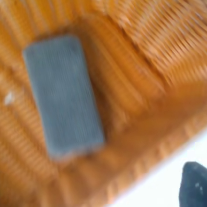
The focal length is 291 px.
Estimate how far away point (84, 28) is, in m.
0.315
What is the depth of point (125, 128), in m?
0.297
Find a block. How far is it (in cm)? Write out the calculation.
Position in the image: (63, 94)
Edges: (36, 103), (92, 88)
Span in pixels = √((92 − 36)² + (103 − 88)²) = 58 px
Real span ≈ 5.7 cm
Depth = focal length × real span ÷ span in pixels = 291 × 5.7 ÷ 58 = 28.6 cm
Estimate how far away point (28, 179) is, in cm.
29.4
